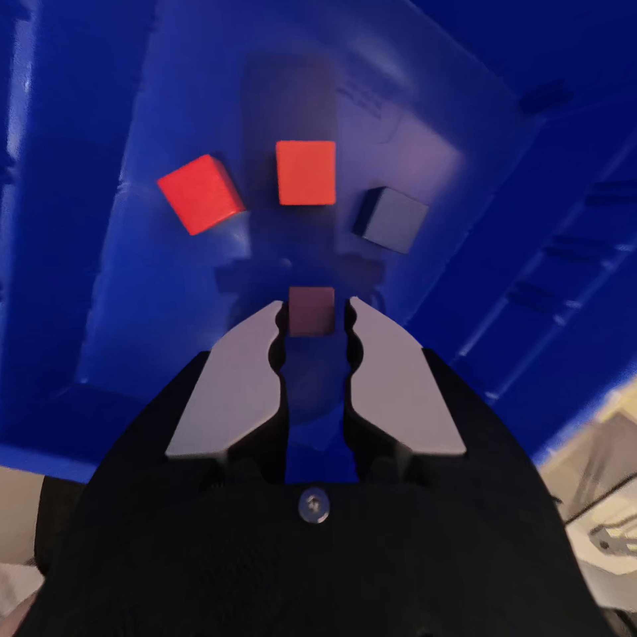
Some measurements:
In the comparison between pixel column 80, row 326 and the purple cube at column 311, row 310, the closer to the camera is the purple cube at column 311, row 310.
From the lens, the red cube at column 200, row 193 is about twelve centimetres away.
Seen from the camera, pixel column 590, row 426 lies at a depth of twenty-nine centimetres.
